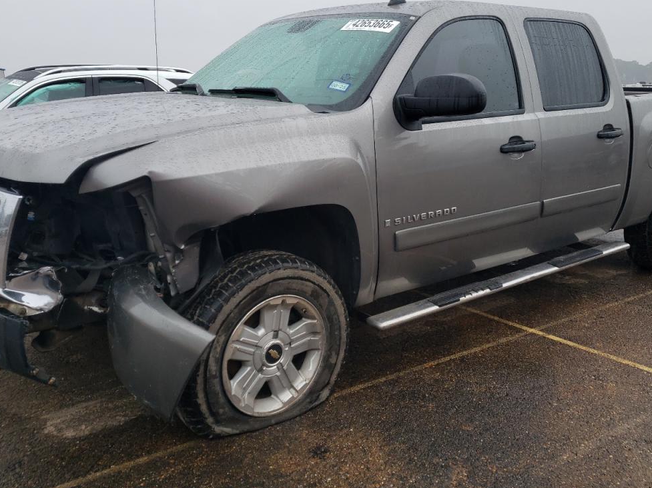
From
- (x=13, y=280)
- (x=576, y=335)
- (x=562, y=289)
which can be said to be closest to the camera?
(x=13, y=280)

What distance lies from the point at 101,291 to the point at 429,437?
148 cm

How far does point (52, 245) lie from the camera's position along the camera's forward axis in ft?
8.25

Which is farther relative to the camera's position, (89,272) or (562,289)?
(562,289)

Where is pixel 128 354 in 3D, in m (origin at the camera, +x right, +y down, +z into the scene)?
(-0.72, 0.40, 2.38)

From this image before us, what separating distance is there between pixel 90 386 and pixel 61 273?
885mm

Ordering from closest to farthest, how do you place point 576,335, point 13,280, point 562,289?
1. point 13,280
2. point 576,335
3. point 562,289

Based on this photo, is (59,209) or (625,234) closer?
(59,209)

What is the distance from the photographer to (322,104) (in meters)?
2.96

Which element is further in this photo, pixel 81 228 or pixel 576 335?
pixel 576 335

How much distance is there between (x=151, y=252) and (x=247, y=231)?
0.60 meters

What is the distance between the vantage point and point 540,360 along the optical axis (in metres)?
3.50

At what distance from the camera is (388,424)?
283 centimetres

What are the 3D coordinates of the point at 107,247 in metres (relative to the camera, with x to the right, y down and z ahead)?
(-0.89, 0.01, 2.63)

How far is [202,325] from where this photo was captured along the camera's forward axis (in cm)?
246

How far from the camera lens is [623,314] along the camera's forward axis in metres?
4.21

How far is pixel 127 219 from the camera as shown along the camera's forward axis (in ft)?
8.21

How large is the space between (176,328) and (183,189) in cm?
49

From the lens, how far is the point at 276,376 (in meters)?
2.74

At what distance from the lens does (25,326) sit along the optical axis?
232cm

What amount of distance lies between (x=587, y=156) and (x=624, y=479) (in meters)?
2.12

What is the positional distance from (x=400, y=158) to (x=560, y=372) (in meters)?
1.41

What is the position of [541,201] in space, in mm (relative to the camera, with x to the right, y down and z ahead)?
(1246, -246, 3728)
